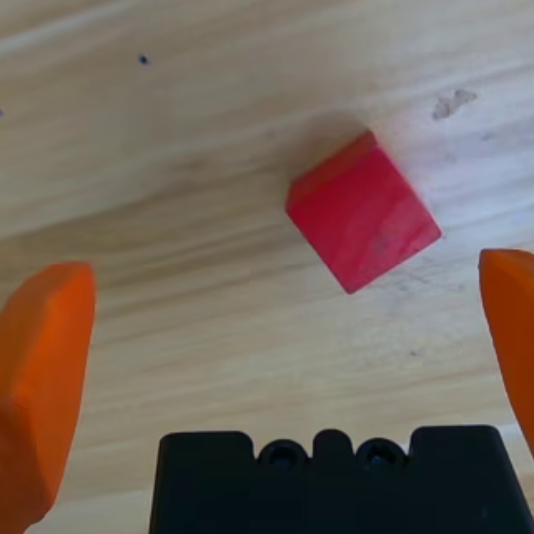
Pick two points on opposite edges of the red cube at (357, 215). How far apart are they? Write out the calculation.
Physical size ≈ 4.0 cm
Edge pixels: (312, 247), (407, 181)
Size in the image = sqrt((407 - 312)^2 + (247 - 181)^2) = 116 px
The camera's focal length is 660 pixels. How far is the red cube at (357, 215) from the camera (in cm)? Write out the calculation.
Depth = focal length * physical size / size in the image = 660 * 4.0 / 116 = 22.8 cm
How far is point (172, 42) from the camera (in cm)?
25.7
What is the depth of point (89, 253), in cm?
28.8
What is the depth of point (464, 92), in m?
0.251
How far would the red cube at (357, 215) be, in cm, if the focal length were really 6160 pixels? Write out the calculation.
Depth = focal length * physical size / size in the image = 6160 * 4.0 / 116 = 212.4 cm
